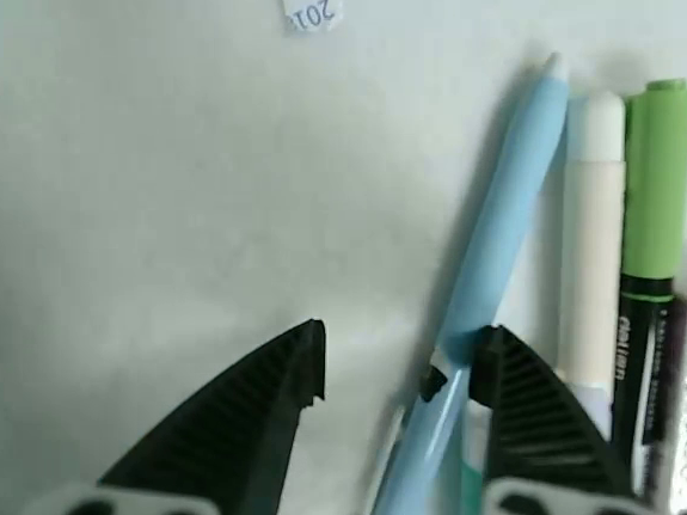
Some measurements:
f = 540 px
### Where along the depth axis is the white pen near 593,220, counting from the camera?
14 cm.

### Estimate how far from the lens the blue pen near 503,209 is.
14 cm.

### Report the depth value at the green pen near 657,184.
14 cm.

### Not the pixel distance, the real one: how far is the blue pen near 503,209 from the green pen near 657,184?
4 cm.

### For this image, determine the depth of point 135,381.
16 cm.

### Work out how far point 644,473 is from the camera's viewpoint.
16 cm.

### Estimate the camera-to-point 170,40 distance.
14 cm.

